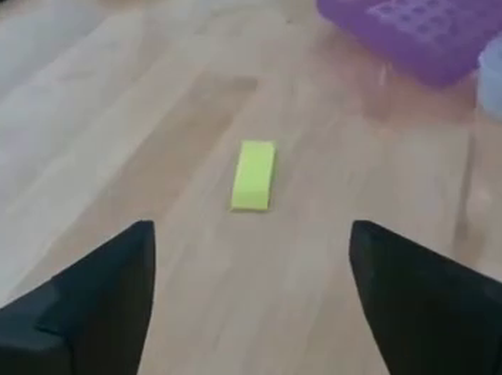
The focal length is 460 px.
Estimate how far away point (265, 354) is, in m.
0.190
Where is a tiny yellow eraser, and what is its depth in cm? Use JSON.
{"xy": [255, 174], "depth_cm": 26.4}
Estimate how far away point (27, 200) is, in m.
0.275
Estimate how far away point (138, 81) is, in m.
0.360
